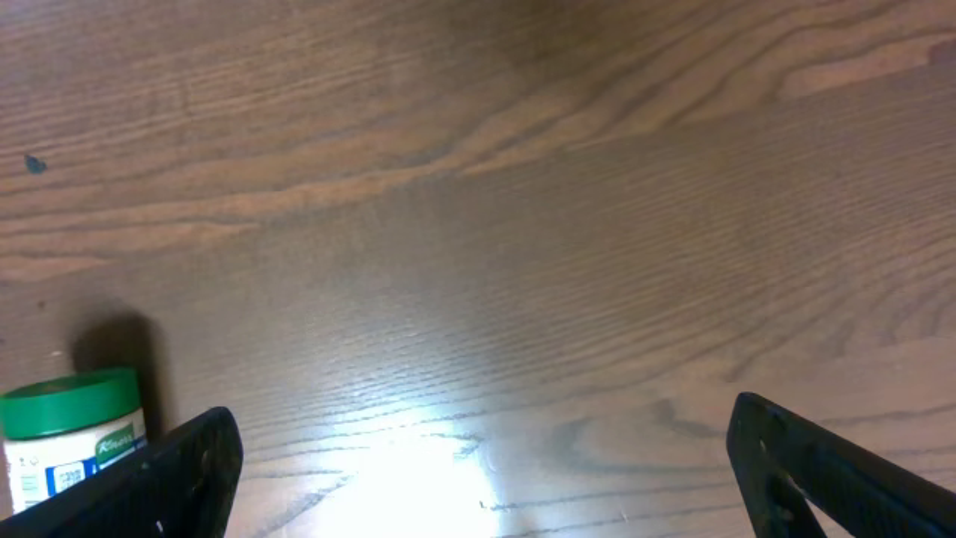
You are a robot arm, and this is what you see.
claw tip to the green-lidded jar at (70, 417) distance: 0.297 meters
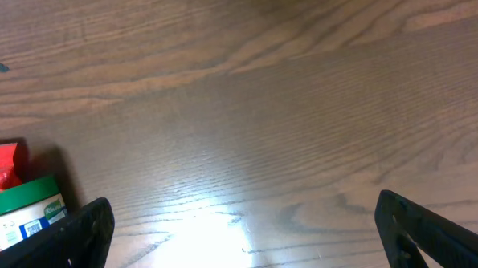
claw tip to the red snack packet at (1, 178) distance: 0.352 meters
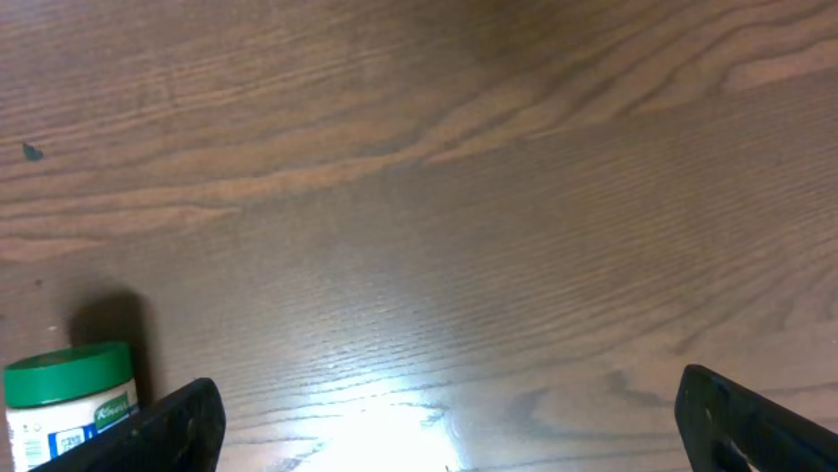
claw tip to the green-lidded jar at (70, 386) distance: 0.295 meters
